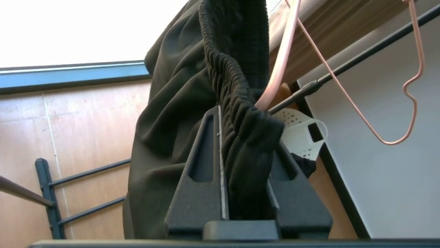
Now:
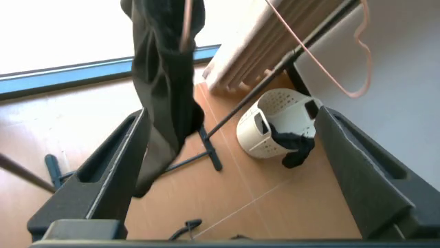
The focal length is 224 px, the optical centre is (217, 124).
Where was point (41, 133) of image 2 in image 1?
[34, 134]
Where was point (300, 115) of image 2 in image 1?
[303, 136]
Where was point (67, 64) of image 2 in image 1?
[68, 63]
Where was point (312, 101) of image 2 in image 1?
[315, 123]
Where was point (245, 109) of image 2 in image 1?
hidden
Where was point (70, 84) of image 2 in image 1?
[70, 84]
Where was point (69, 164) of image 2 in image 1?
[60, 170]
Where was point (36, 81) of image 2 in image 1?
[34, 79]
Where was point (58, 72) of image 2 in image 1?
[58, 71]
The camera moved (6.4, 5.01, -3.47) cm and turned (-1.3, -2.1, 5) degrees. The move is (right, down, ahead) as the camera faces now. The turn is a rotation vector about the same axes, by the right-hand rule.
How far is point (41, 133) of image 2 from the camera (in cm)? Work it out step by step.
Same point in image 1: (34, 134)
Lens distortion: small
With the camera's turn undone = (34, 134) rotated by (1.3, 2.1, -5) degrees = (49, 144)
Shift in y = 144 − 133 = 11 px
Pixels from centre = 144 − 124 = 20 px
Depth = (focal length × move down − pixels from centre × move ahead) / shift = (224 × 5.01 − 20 × (-3.47)) / 11 = (1122.24 − (-69.4)) / 11 = 1191.64 / 11 = 108.3 cm
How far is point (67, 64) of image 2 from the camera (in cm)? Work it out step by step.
Same point in image 1: (68, 63)
Lens distortion: small
With the camera's turn undone = (68, 63) rotated by (1.3, 2.1, -5) degrees = (74, 72)
Shift in y = 72 − 64 = 8 px, too small to triangulate
Depth ≈ 122.8 cm
